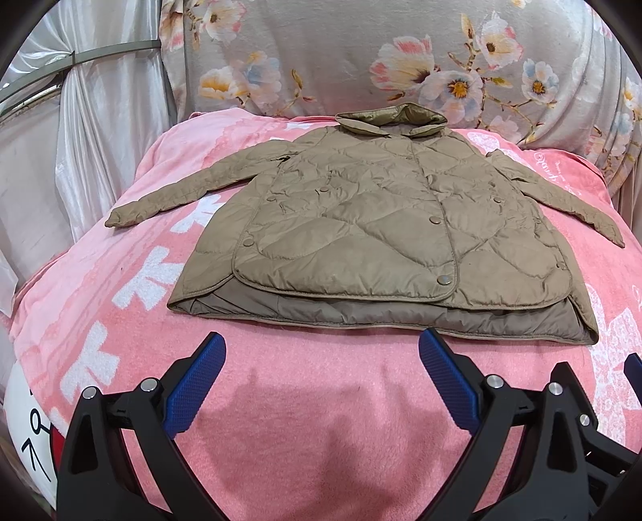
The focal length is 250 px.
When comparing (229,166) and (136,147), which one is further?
(136,147)

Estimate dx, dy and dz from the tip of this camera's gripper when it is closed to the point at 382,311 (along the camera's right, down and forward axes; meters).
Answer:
(0.047, 0.004, 0.050)

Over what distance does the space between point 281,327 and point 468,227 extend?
230 mm

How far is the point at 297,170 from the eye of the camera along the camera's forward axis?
403mm

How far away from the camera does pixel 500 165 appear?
40.0 cm

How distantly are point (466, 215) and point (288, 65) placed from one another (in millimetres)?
653

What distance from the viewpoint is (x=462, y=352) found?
17.5cm

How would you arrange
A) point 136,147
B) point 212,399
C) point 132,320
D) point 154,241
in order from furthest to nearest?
1. point 136,147
2. point 154,241
3. point 132,320
4. point 212,399

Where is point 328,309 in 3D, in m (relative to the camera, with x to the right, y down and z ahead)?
(0.006, 0.040, 0.194)

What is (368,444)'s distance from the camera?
13.4cm

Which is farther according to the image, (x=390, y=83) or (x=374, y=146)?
(x=390, y=83)

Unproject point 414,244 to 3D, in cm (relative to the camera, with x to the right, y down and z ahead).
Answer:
(9.0, -1.5, 22.3)

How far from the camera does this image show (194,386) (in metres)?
0.076

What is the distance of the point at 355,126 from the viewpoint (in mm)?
513

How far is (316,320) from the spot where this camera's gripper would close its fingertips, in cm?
6.7

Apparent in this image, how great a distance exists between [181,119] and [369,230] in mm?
807

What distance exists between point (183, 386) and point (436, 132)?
0.632 meters

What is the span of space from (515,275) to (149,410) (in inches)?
11.09

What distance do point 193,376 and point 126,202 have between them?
23.71 inches

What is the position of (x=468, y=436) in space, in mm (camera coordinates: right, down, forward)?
(110, 131, 123)

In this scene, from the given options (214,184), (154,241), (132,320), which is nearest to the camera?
(132,320)

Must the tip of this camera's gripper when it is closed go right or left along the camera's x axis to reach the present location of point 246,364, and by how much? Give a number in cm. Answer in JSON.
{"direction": "left", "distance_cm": 6.2}

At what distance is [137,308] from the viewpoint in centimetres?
23.6

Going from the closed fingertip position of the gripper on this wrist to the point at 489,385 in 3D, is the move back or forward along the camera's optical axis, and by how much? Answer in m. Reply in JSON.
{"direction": "back", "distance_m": 0.069}

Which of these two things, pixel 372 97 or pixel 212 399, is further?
pixel 372 97

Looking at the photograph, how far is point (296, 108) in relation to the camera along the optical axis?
693 millimetres

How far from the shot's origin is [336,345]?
19.7 centimetres
